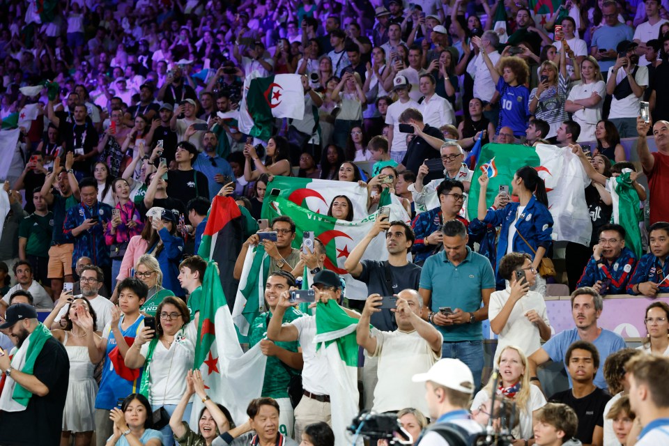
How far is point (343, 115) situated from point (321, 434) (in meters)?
14.6

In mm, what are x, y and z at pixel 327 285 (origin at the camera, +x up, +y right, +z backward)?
(-471, -55, -14648)

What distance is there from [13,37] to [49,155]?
1053 centimetres

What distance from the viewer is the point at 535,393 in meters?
13.6

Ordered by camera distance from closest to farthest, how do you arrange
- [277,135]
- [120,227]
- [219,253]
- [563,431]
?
[563,431] < [219,253] < [120,227] < [277,135]

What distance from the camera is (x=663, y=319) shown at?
13766 mm

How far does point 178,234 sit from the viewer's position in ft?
72.4

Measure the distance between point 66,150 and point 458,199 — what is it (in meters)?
14.7

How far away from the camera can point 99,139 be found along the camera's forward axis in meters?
31.9

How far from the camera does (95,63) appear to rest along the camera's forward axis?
131ft

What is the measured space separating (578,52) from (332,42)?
537 cm

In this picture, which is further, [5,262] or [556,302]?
[5,262]

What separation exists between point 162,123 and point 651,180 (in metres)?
10.9

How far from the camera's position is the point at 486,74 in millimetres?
26234

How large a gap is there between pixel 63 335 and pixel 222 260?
1.87 meters

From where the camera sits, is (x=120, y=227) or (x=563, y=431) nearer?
(x=563, y=431)

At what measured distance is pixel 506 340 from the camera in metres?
14.8

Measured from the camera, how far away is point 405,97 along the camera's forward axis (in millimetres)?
26406

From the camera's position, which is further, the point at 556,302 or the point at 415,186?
the point at 415,186

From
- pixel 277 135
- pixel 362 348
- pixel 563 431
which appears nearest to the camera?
pixel 563 431

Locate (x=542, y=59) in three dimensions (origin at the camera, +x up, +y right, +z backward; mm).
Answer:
(2198, 2798, -26094)

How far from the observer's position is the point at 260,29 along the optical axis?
35.2m

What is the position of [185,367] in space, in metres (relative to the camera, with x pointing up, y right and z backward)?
(-1.25, -1.29, -16.72)
